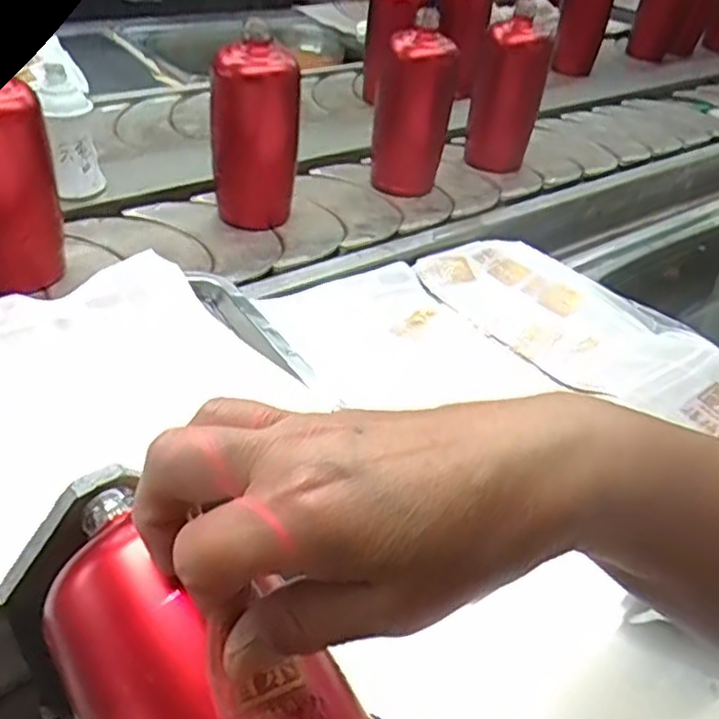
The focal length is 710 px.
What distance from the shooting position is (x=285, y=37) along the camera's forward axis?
5.137 ft

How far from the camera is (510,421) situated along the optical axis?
0.692 ft

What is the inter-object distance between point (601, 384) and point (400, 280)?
0.210 meters

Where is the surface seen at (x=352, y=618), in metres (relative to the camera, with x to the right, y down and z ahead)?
(-0.002, 0.075, 0.205)

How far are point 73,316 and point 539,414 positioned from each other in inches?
16.24

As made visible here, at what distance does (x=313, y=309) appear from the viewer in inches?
24.49

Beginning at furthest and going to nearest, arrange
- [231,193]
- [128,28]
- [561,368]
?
1. [128,28]
2. [231,193]
3. [561,368]

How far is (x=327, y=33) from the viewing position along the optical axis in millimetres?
1558

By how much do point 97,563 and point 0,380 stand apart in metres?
0.257

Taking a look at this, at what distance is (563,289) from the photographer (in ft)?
2.254

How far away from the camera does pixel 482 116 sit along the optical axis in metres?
0.926

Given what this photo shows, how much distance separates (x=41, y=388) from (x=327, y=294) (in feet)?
0.842

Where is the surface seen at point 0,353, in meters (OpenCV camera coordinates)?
(-0.247, -0.004, 0.486)

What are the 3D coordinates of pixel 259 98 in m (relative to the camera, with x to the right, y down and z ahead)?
(-0.093, -0.242, 0.655)

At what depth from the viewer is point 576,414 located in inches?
8.40

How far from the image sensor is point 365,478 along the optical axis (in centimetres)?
19.5

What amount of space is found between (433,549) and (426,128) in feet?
2.233

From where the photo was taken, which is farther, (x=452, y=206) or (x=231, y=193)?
(x=452, y=206)

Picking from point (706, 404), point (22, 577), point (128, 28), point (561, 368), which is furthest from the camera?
point (128, 28)

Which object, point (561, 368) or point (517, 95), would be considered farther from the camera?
point (517, 95)

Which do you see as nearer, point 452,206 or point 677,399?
point 677,399

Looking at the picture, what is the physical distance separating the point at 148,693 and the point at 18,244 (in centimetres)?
45.0

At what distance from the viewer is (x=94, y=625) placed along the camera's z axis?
0.248 metres
